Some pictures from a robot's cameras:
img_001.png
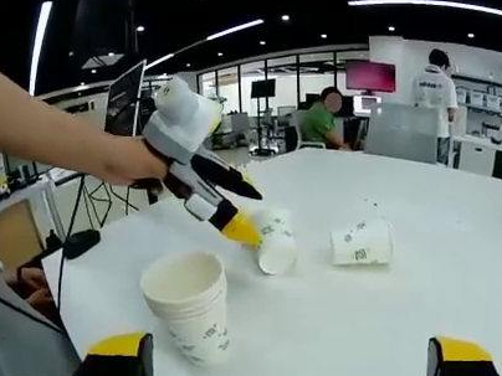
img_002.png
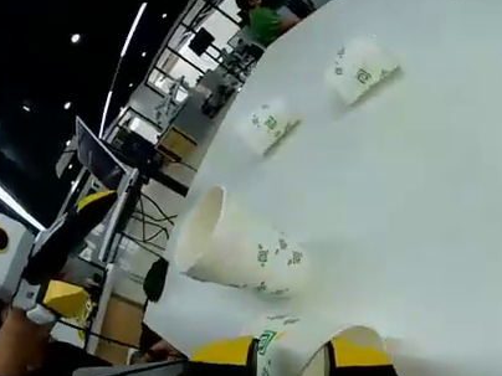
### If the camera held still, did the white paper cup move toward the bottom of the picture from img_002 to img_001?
Yes

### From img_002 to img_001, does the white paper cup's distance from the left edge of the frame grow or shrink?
Grow

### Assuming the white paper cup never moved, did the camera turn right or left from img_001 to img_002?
Right

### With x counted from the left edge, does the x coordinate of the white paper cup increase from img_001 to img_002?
No

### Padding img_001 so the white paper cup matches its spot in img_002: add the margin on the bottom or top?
Bottom

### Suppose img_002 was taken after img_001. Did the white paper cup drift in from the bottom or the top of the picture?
The bottom

